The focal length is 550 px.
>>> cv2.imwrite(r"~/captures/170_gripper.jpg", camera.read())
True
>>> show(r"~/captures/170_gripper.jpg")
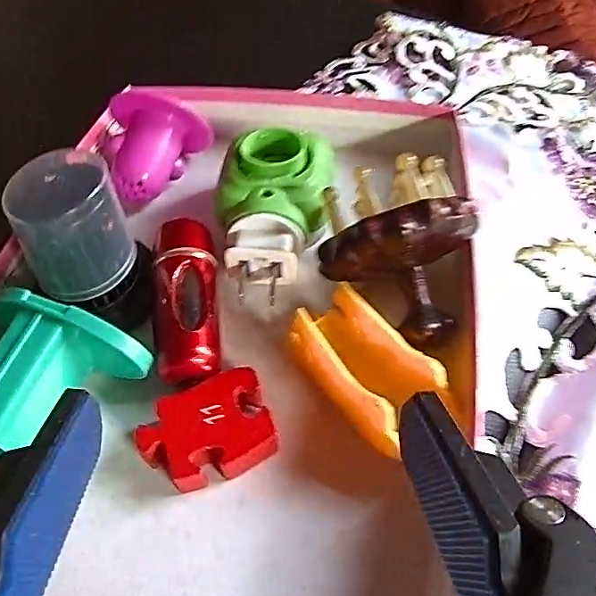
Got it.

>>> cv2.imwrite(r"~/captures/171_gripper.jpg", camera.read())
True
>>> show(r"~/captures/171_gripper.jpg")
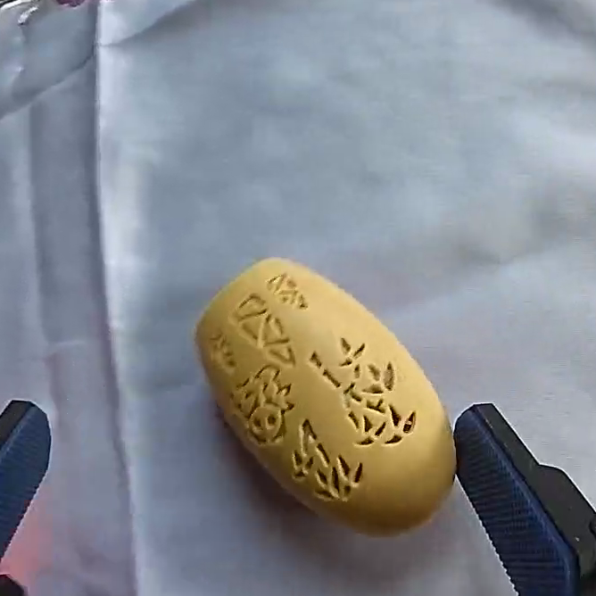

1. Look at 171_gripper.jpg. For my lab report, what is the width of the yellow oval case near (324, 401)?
Somewhere near 42 millimeters.
